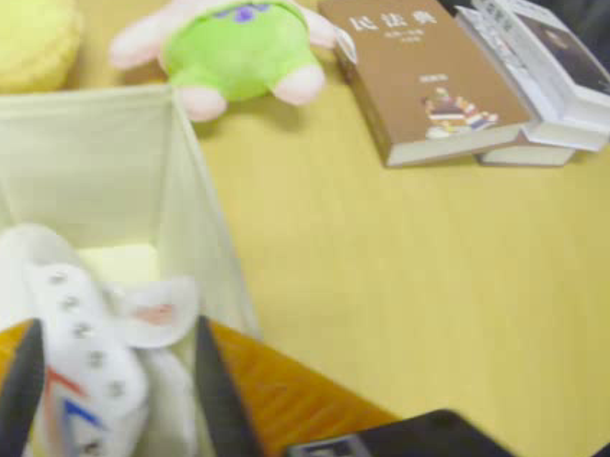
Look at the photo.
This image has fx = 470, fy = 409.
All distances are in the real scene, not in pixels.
Q: Based on this photo, what's the distance between point [39, 199] and point [137, 3]?
A: 39.3 centimeters.
Q: Is point [273, 270] set back farther from the camera than point [512, 137]? (Y/N)
A: N.
Q: Taking depth into account, what's the distance between point [375, 212] and point [381, 366]?
A: 15.2 centimeters.
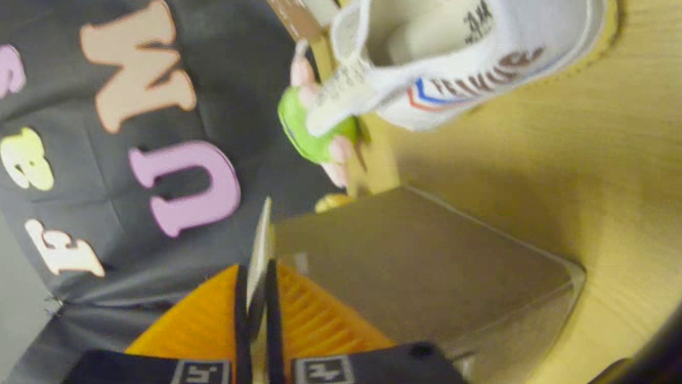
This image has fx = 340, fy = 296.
Q: Based on this photo, what's the distance between point [103, 205] and point [190, 116]?
A: 47.6 centimeters.
Q: Is point [358, 252] set back farther from the camera than point [190, 116]? (Y/N)
A: N.
Q: Taking depth into account, what's the distance between point [358, 252] and point [300, 172]?
A: 75.6 centimeters.
